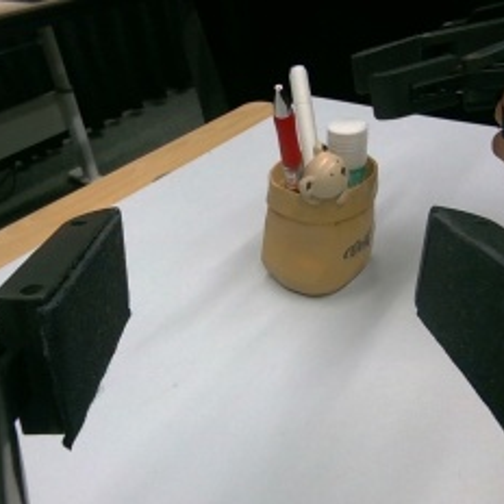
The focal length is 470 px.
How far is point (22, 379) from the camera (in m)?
0.073
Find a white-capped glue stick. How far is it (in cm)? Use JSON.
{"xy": [348, 144], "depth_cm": 29.4}
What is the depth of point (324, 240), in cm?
30.3
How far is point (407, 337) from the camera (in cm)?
29.3
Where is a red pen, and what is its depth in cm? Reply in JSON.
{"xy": [285, 137], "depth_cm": 26.1}
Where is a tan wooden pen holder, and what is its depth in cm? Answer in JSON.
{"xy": [320, 235], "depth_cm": 30.1}
